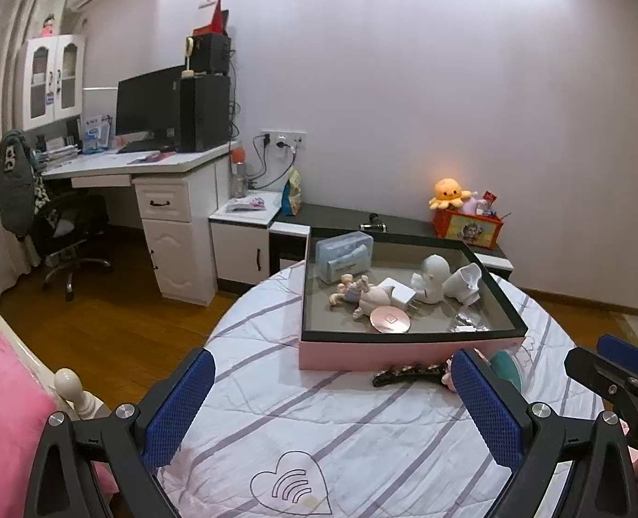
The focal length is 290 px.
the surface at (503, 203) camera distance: 135 centimetres.
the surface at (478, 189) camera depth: 135 centimetres.
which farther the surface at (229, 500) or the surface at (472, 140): The surface at (472, 140).
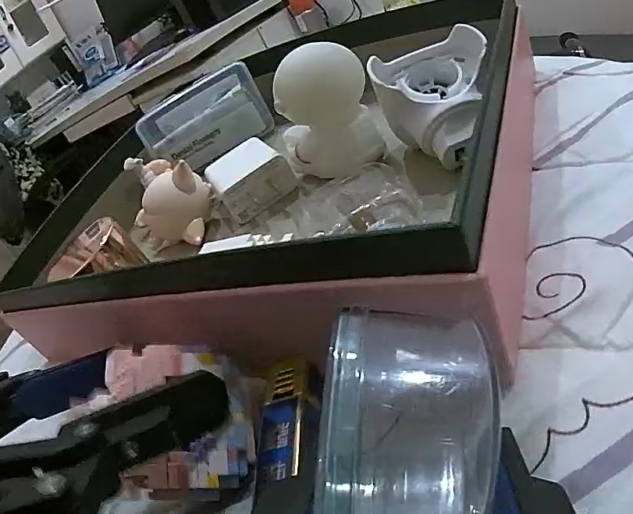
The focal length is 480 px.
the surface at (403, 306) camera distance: 11 centimetres.
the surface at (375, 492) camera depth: 8 centimetres.
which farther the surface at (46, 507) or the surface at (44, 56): The surface at (44, 56).
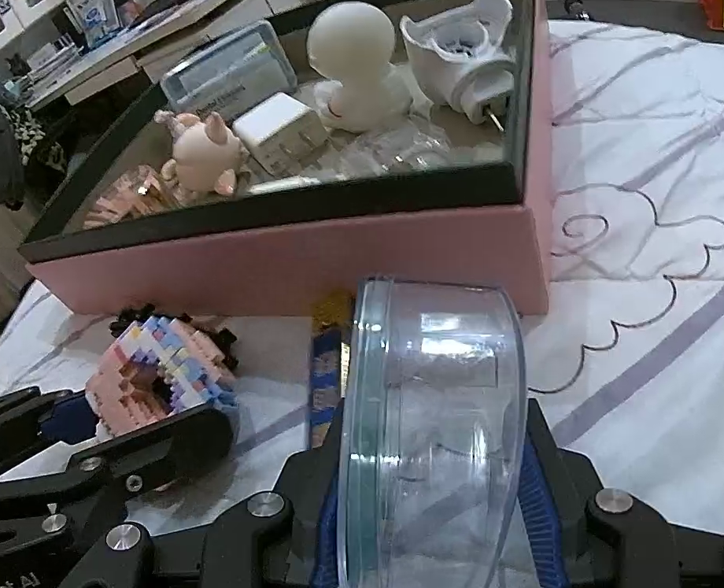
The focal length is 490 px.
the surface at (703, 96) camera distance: 18 centimetres.
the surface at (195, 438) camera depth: 14 centimetres.
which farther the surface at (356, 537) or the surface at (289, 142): The surface at (289, 142).
